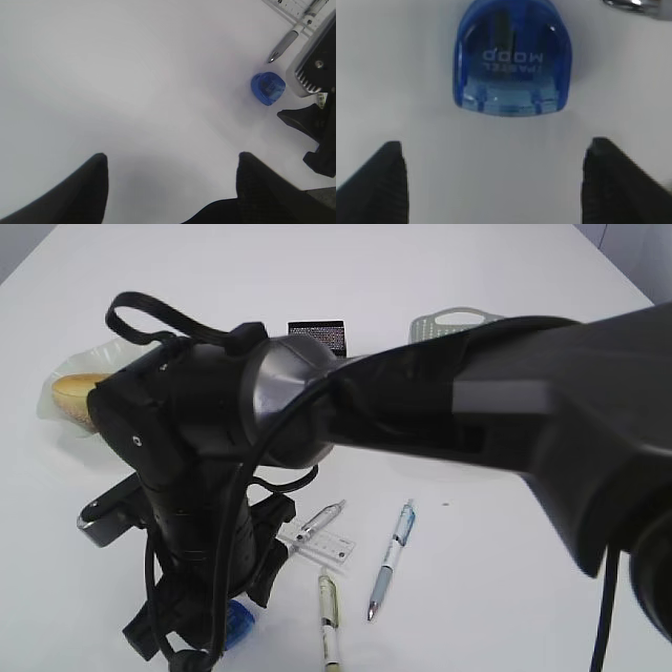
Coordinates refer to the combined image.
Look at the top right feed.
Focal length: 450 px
[request] What is the fingertip distance to the blue pencil sharpener at (514,57)?
[reply] 1.1 inches
